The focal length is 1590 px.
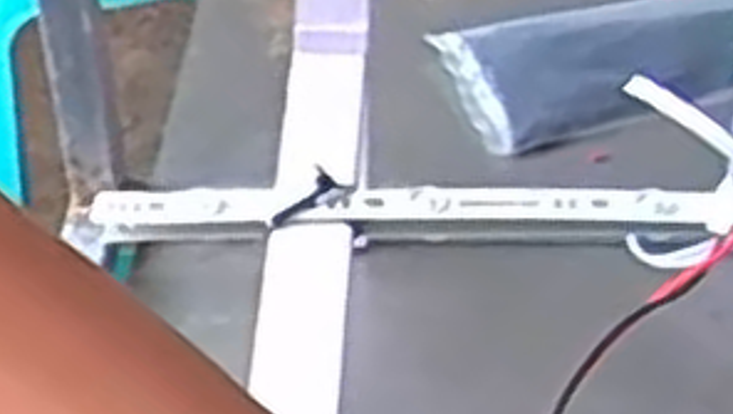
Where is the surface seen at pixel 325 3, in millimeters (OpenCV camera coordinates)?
(-15, -77, 610)

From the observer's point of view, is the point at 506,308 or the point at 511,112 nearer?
the point at 506,308

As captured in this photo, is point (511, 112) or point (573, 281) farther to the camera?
point (511, 112)

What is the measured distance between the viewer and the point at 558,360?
0.665 m

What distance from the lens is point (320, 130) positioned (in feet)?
2.042

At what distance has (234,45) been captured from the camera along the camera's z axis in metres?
0.834

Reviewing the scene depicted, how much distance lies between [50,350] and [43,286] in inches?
0.43

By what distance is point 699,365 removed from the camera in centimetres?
62.2

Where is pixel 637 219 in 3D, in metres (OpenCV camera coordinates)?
(0.094, 0.004, 0.548)

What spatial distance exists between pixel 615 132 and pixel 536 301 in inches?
4.23

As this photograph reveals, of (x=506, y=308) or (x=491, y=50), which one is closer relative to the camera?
(x=506, y=308)

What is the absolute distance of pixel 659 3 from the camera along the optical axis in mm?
803

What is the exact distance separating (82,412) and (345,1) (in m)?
0.403

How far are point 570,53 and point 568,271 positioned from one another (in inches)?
6.21

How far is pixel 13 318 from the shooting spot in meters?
0.222

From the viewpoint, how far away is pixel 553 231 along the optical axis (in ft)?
1.766

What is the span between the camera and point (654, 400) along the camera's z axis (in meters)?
0.626

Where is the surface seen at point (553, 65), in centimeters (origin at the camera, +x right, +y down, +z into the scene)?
(9.1, -6.9, 77.2)

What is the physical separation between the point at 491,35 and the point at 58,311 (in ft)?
1.940

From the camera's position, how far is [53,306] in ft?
0.743
